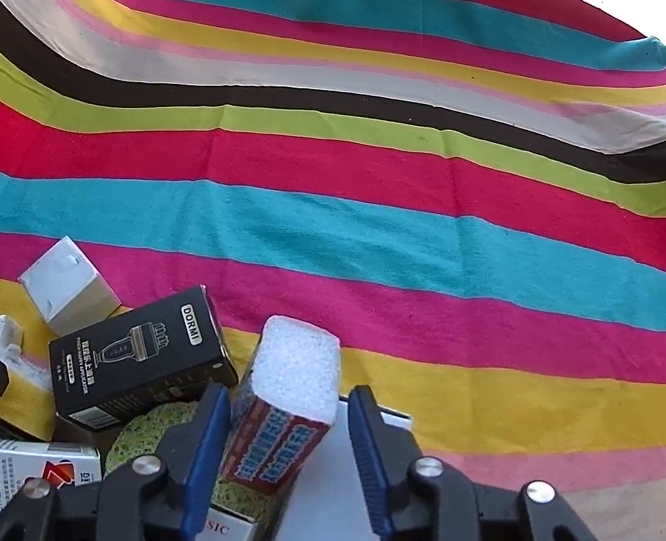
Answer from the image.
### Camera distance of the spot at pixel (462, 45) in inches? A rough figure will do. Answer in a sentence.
It's roughly 17 inches from the lens.

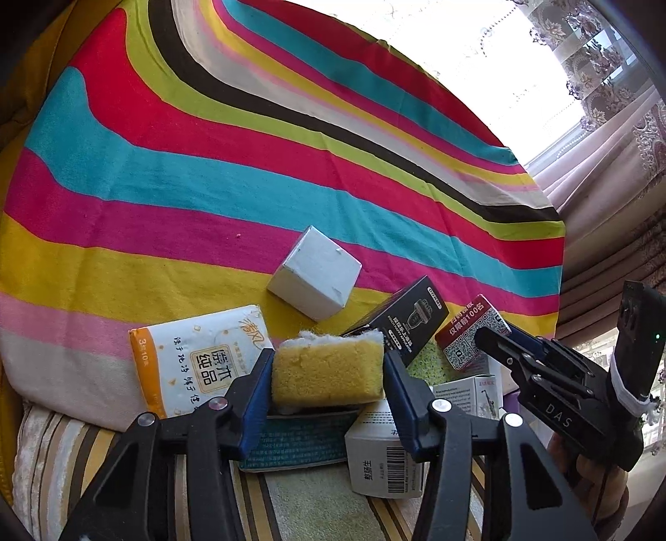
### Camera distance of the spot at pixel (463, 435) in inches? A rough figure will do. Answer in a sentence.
It's roughly 2 inches from the lens.

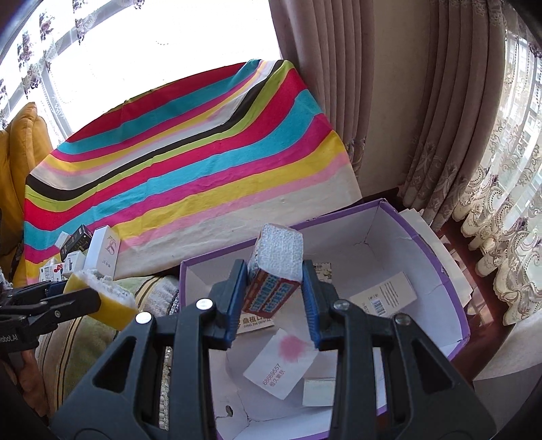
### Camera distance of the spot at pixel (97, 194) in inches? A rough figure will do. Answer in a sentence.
It's roughly 16 inches from the lens.

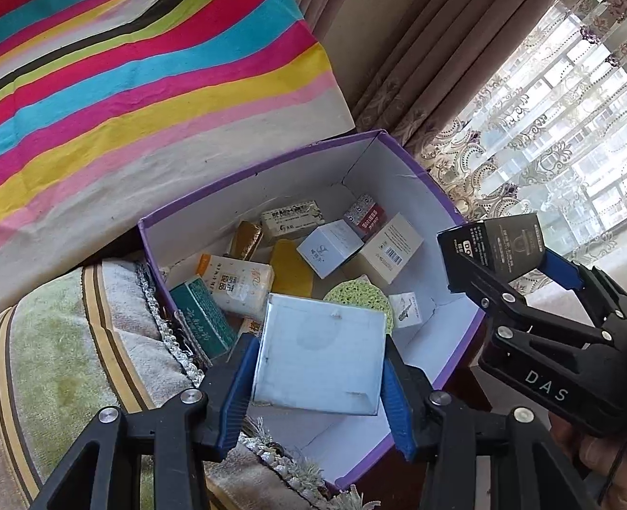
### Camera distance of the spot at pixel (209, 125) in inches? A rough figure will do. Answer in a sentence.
It's roughly 10 inches from the lens.

